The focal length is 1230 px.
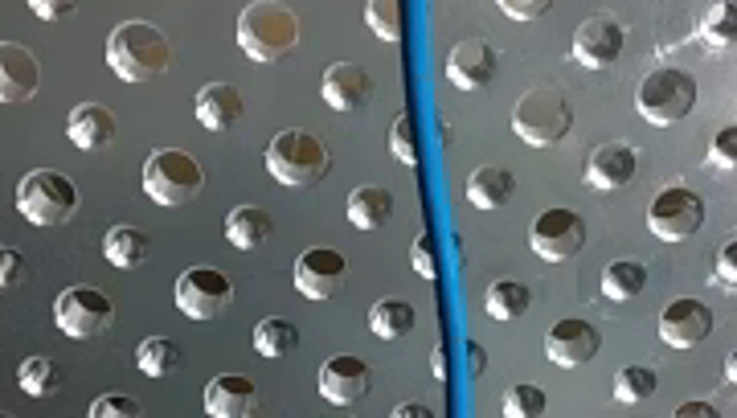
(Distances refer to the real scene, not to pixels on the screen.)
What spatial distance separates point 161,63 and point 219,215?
0.025 metres

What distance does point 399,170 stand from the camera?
201 millimetres

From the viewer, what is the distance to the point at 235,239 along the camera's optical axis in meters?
0.206

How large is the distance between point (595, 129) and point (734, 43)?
25 millimetres

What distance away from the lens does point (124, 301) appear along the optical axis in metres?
0.209

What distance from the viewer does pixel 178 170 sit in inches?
8.17

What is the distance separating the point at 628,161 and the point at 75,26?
0.089 metres

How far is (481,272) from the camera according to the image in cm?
20.6

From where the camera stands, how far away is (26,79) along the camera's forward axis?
0.202 metres

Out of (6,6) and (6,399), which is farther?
(6,399)

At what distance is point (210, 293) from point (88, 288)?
0.020 metres

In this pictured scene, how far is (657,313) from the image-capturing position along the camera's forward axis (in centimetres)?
20.8

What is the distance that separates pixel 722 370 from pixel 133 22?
0.114m

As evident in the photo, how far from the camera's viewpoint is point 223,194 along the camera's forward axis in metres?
0.203

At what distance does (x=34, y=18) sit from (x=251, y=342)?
6.1 centimetres

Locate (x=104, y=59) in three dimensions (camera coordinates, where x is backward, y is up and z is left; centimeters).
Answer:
(-19.7, 2.2, 4.0)

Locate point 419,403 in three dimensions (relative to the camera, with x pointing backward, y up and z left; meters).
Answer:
(-0.215, -0.034, -0.009)

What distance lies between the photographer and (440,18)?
194 mm

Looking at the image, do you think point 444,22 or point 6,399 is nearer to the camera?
point 444,22

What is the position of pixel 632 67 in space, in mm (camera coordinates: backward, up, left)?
(-196, 22, -42)
